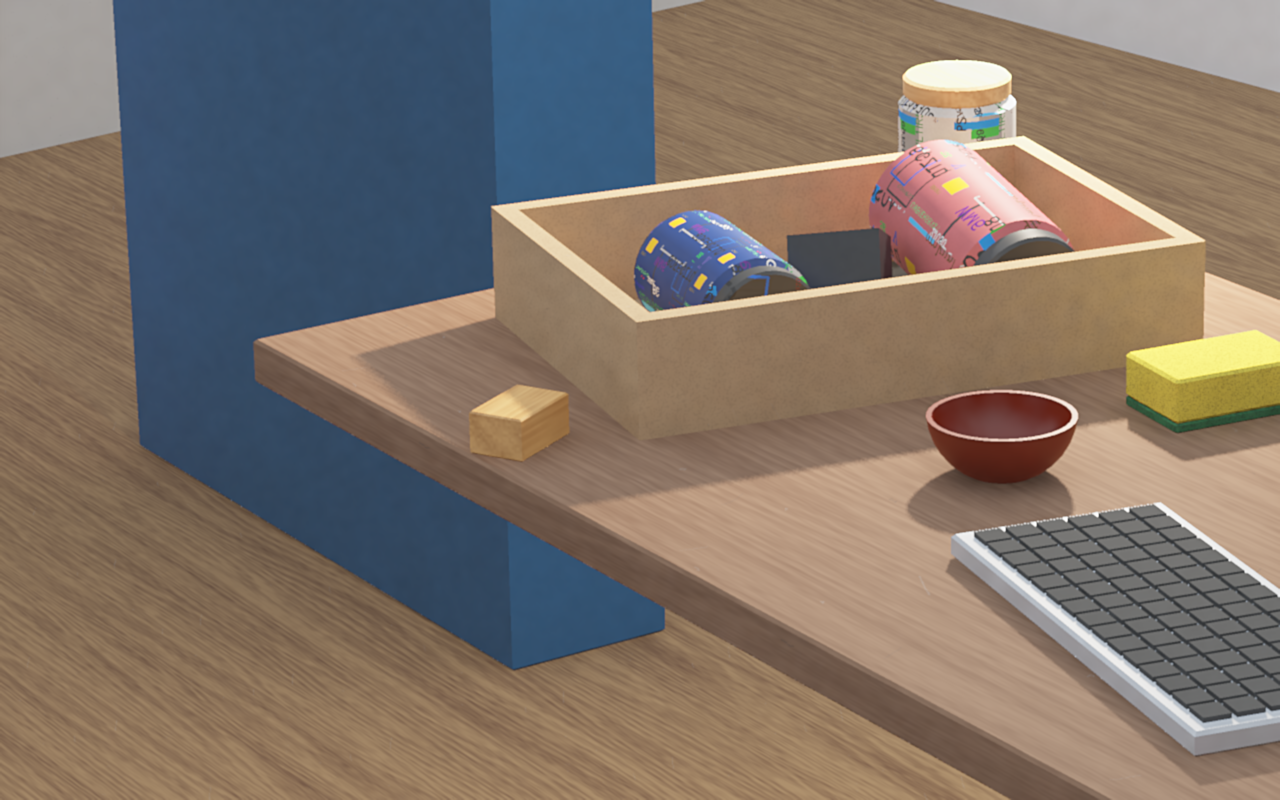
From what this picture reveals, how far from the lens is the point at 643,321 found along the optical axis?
106.31 inches

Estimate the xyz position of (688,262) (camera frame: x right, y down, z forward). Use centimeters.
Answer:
(3.0, -8.6, 282.6)

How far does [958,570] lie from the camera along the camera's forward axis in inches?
98.92

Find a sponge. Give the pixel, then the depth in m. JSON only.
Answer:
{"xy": [1206, 381], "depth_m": 2.711}

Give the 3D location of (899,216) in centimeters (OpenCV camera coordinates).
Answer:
(16.6, -11.7, 289.7)

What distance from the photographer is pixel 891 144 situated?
665.8 centimetres

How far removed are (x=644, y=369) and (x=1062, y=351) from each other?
0.915 ft

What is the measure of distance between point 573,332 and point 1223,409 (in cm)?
40.4

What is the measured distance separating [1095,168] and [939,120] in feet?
11.37

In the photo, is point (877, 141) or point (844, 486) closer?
point (844, 486)

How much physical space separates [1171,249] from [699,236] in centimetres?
29.4

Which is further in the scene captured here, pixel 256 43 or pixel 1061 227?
pixel 256 43

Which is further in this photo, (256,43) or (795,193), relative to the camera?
(256,43)

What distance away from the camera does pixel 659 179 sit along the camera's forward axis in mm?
6514

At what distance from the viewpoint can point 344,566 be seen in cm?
508.5

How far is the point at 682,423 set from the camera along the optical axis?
2731 mm

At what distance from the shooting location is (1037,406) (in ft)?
8.79

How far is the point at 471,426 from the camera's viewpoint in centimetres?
270.2

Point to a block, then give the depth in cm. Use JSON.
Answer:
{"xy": [519, 423], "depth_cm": 268.4}
